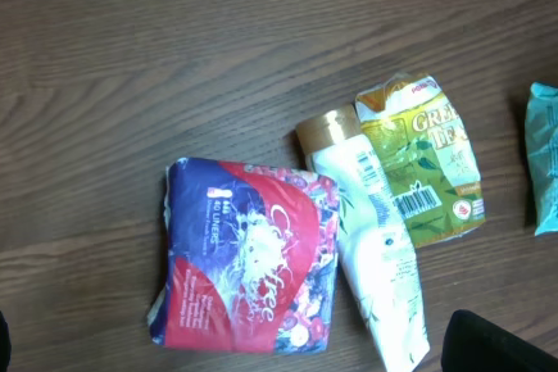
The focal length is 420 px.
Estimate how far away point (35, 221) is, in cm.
33.3
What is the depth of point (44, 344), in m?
0.323
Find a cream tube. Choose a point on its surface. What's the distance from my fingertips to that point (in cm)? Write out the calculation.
Where the fingertips would meet: at (214, 335), depth ≈ 9.5 cm
Cream tube: at (377, 255), depth ≈ 31.3 cm
Forward = object depth − fingertip depth = 31.3 − 9.5 = 21.8 cm
Right of the fingertips ≈ 12.1 cm
Down from the fingertips ≈ 1.7 cm
Distance = √(forward² + right² + down²) = √(21.8² + 12.1² + 1.7²) = 25.0 cm
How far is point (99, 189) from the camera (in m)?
0.340
